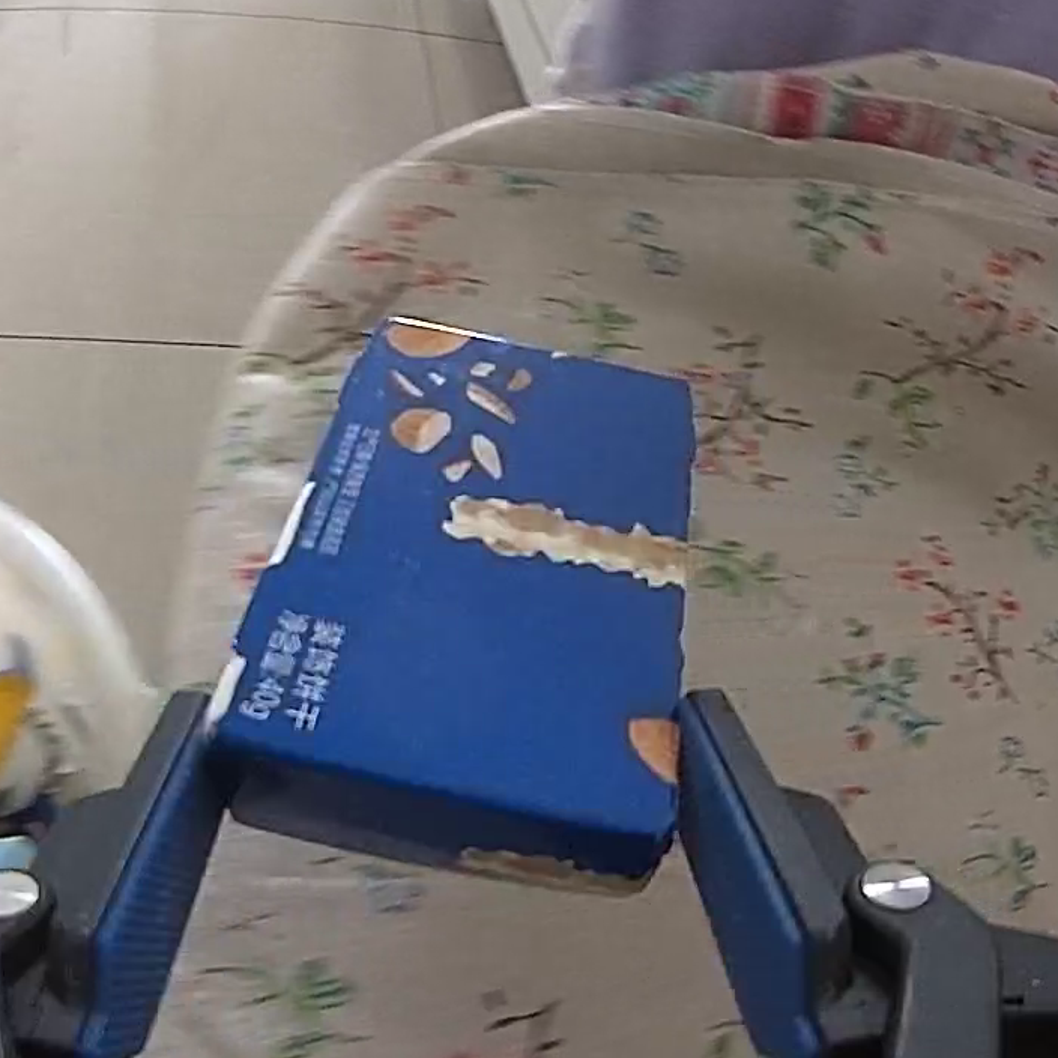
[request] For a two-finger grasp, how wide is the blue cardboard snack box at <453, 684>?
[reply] 55 mm
